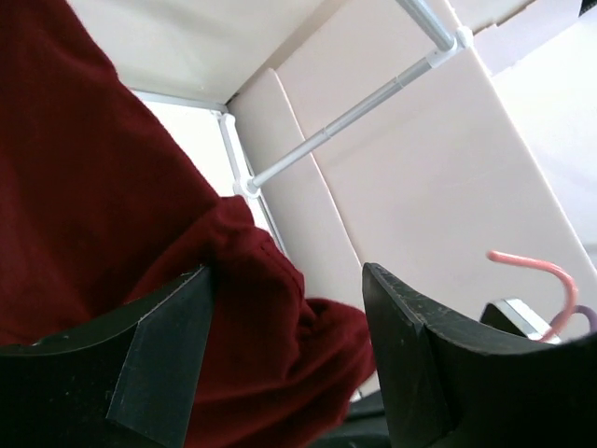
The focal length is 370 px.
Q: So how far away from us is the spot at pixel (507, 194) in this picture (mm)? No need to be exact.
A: 635
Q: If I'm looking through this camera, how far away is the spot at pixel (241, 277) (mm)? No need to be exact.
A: 154
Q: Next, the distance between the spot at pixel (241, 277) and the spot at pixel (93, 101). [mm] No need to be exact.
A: 104
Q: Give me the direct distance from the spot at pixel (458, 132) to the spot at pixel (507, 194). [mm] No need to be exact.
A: 141
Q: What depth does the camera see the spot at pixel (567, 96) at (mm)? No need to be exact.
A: 1503
